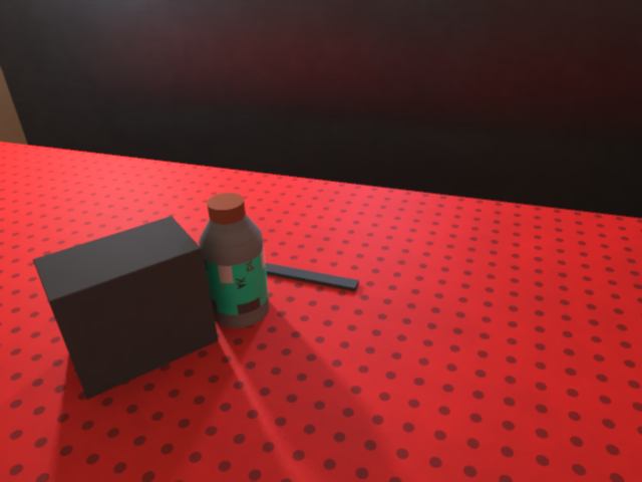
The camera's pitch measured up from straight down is 58°.
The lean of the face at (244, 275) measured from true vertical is 0°.
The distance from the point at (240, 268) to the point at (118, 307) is 98 mm.
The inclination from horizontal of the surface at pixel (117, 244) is 0°.
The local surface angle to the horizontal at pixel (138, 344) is 90°.
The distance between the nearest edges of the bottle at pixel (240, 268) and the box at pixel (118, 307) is 9 mm.
